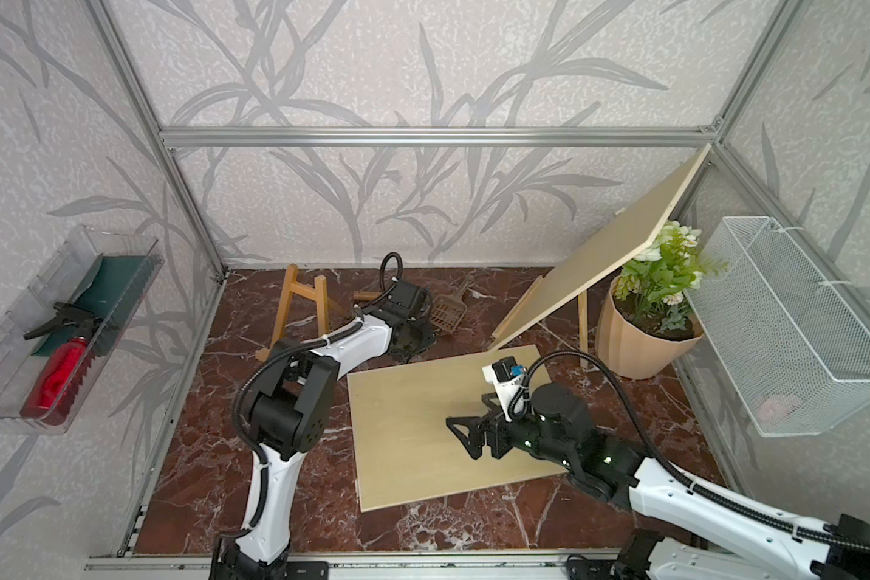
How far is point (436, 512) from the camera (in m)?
0.830
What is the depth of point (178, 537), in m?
0.808
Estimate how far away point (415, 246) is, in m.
1.224
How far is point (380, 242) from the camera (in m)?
1.212
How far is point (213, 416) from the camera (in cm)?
95.5
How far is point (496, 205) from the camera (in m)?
1.132
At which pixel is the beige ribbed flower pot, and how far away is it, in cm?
(623, 349), 93.2 cm
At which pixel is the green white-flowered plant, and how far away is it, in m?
(661, 279), 0.840 m
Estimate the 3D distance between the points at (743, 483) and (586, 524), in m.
0.369
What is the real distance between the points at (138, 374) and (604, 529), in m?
0.960
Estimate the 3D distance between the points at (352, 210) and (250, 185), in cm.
24.7
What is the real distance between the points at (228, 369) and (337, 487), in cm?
38.8
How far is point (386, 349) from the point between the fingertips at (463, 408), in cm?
17.0
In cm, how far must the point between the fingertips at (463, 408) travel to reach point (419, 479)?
19.3
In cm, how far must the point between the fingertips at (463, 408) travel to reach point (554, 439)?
19.4
